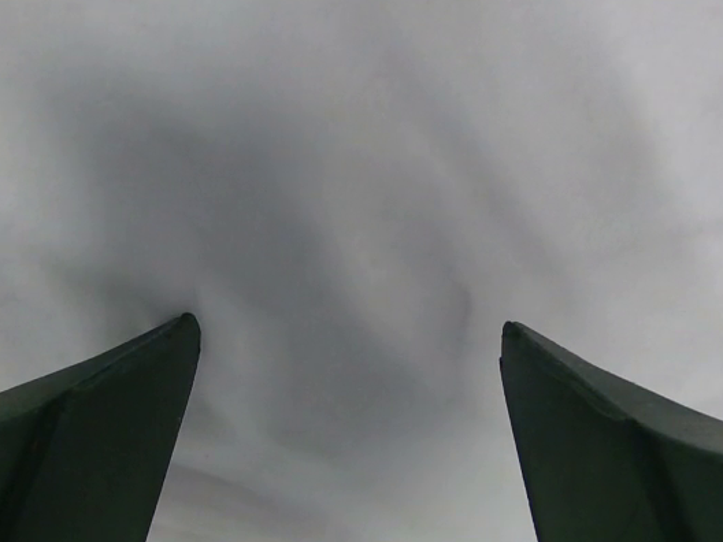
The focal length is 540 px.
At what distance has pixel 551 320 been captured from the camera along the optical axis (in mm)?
192

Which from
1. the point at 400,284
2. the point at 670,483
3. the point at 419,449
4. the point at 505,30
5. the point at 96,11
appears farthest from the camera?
the point at 419,449

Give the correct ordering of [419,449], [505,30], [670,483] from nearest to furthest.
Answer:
[670,483] → [505,30] → [419,449]

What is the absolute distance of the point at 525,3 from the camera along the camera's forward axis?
0.14m

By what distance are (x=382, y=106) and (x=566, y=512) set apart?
105mm

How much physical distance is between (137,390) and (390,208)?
0.272 feet

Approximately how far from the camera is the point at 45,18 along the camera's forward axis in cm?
11.6

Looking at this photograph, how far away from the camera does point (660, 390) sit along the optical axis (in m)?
0.23

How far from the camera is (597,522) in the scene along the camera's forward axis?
0.280 ft

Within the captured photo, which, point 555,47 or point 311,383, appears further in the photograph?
point 311,383

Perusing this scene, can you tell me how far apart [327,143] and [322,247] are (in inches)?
1.18

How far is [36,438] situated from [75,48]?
0.283 ft

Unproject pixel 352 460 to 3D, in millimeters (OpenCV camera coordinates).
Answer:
(-3, 68, 192)

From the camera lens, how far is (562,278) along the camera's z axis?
0.18 metres

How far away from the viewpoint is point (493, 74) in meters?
0.15

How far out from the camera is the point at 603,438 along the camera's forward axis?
83 millimetres

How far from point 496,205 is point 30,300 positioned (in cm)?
13.4

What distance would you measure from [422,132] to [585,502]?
0.10 m

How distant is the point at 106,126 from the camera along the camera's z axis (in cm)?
12.8

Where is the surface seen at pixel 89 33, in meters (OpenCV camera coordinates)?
(-0.061, -0.053, 0.119)

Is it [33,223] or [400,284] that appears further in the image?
[400,284]

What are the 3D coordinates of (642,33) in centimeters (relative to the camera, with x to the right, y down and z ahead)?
(8.4, -7.1, 15.6)

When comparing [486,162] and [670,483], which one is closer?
[670,483]
